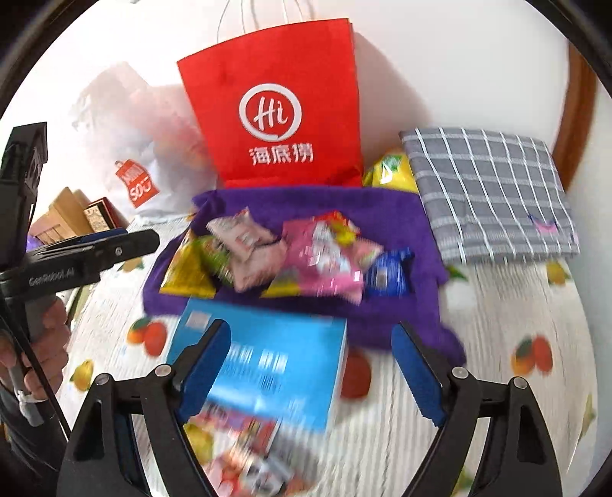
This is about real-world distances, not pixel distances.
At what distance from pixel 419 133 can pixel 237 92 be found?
0.278 metres

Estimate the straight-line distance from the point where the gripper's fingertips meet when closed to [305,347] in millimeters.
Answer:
48

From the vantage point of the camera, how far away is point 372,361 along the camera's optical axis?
20.8cm

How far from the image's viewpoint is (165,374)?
0.063 m

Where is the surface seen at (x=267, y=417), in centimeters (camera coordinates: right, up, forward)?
(-3.1, -11.3, 14.1)

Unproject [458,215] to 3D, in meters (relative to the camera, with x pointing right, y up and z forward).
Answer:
(0.189, 0.059, 0.257)

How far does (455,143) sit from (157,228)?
56.4 cm

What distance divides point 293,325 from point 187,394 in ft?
0.403

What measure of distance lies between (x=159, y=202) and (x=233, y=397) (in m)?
0.356

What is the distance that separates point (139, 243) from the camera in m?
0.134

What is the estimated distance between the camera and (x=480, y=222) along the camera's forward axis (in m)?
0.252

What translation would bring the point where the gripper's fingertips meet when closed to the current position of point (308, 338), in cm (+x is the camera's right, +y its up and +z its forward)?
(-0.3, -2.3, 4.3)

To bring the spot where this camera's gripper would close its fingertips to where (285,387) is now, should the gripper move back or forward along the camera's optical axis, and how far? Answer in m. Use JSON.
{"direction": "forward", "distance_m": 0.021}

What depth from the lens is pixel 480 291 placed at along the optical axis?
23.1 centimetres

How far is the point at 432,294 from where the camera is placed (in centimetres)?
20.8

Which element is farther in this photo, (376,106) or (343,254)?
(376,106)

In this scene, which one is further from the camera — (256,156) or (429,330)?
(256,156)

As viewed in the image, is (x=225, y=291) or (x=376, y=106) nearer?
(x=225, y=291)

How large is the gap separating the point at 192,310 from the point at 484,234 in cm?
34.8

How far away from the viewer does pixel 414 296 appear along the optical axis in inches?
9.19

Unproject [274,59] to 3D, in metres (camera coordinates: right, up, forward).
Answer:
(-0.042, 0.233, 0.197)

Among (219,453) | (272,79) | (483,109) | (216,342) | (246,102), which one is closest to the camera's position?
(216,342)

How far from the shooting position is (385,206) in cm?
31.2

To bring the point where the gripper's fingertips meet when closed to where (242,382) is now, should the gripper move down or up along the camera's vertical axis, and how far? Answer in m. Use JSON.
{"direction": "down", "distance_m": 0.055}

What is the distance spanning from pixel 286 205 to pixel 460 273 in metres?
0.264

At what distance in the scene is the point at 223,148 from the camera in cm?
30.8

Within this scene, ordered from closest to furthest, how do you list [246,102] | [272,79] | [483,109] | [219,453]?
[219,453] → [272,79] → [246,102] → [483,109]
